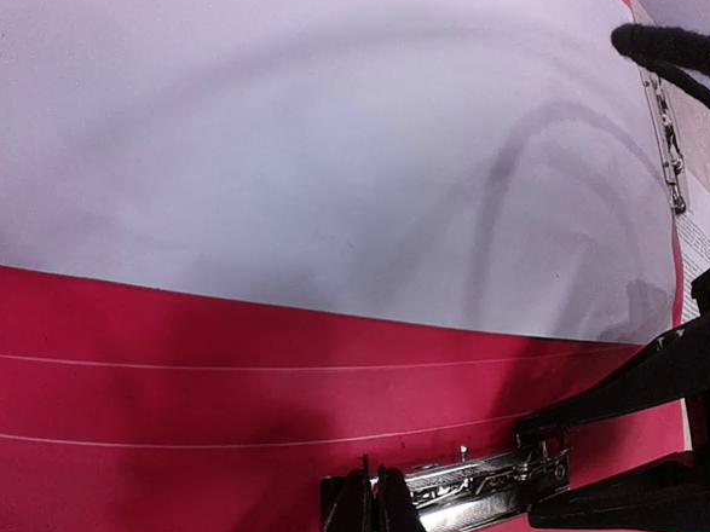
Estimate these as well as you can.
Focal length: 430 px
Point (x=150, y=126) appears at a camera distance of 0.10 m.
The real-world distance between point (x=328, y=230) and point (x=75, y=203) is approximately 0.07 m.
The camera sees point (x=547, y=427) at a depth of 0.12 m.
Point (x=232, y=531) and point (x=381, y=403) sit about 0.05 m from each other.
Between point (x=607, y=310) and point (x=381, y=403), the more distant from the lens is point (x=607, y=310).
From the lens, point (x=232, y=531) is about 0.09 m away.
